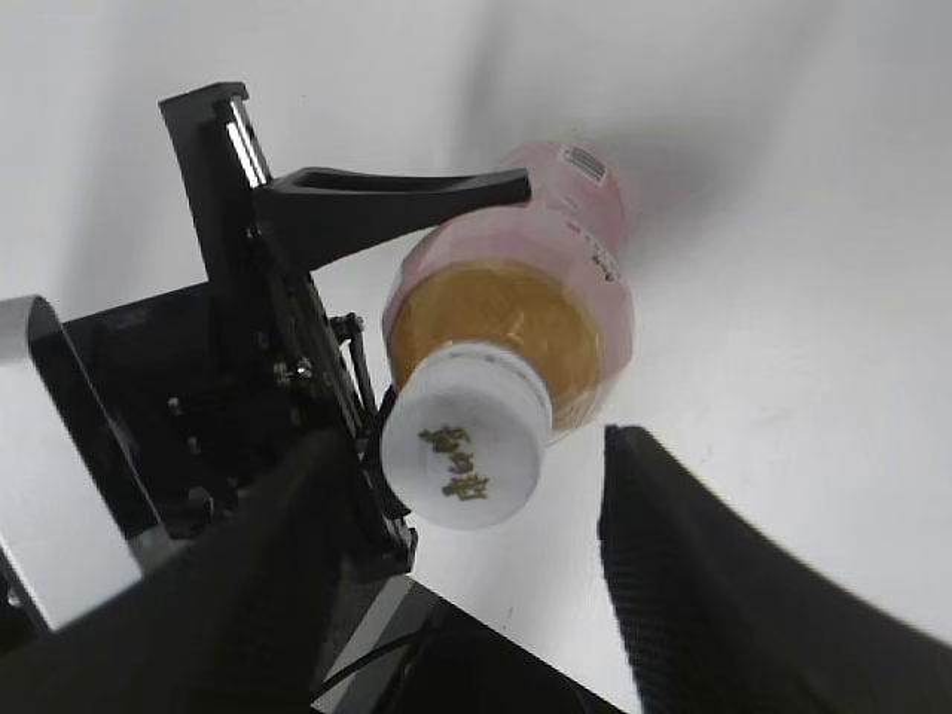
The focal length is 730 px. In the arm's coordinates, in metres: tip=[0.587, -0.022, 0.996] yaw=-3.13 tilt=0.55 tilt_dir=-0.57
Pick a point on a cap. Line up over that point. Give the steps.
Cap: at (467, 430)
Spot straight below the gripper: (496, 466)
Error right in the picture ≈ -0.004 m
Error up in the picture ≈ 0.006 m
Picture right, in the arm's axes = (cos(yaw), sin(yaw)) = (cos(-3.13), sin(-3.13)) = (-1.000, -0.012)
Picture up, in the arm's axes = (-sin(yaw), cos(yaw)) = (0.012, -1.000)
Move = error right * picture right + error up * picture up = -0.004 * (-1.000, -0.012) + 0.006 * (0.012, -1.000) = (0.004, -0.006) m
New position = tip + move = (0.587, -0.022) + (0.004, -0.006) = (0.591, -0.028) m
Distance to move = sqrt(0.004^2 + (-0.006)^2) = 0.007 m
Lined up before moving (within 0.02 m)? 0.007 < 0.02, so yes
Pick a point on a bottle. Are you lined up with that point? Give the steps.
Bottle: at (507, 316)
Spot straight below the gripper: (496, 466)
Error right in the picture ≈ -0.012 m
Error up in the picture ≈ 0.023 m
Picture right, in the arm's axes = (cos(yaw), sin(yaw)) = (cos(-3.13), sin(-3.13)) = (-1.000, -0.012)
Picture up, in the arm's axes = (-sin(yaw), cos(yaw)) = (0.012, -1.000)
Move = error right * picture right + error up * picture up = -0.012 * (-1.000, -0.012) + 0.023 * (0.012, -1.000) = (0.012, -0.023) m
New position = tip + move = (0.587, -0.022) + (0.012, -0.023) = (0.599, -0.045) m
Distance to move = sqrt(0.012^2 + (-0.023)^2) = 0.026 m
Lined up (within 0.02 m)? 0.026 >= 0.02, so no
